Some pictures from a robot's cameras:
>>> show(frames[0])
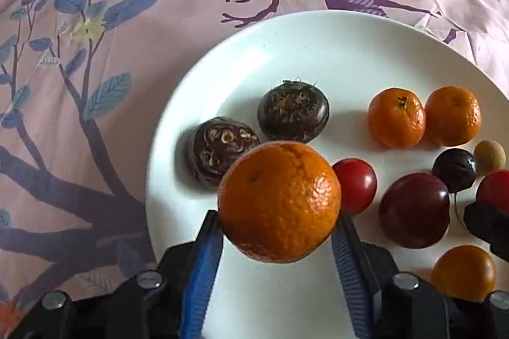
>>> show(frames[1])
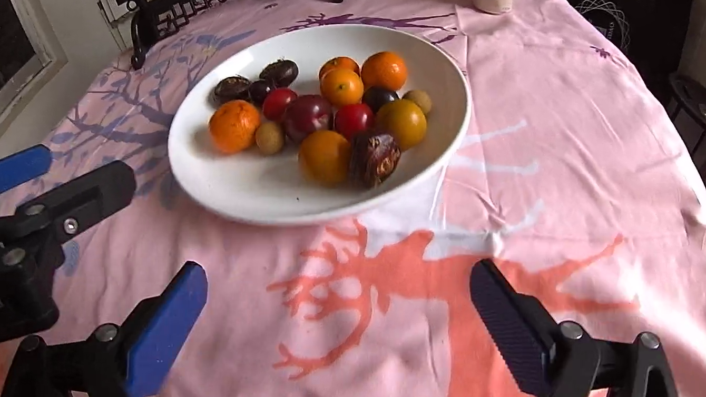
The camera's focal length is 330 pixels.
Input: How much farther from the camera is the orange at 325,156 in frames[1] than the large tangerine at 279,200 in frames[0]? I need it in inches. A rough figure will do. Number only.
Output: 4
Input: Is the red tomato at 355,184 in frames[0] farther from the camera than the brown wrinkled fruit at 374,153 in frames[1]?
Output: No.
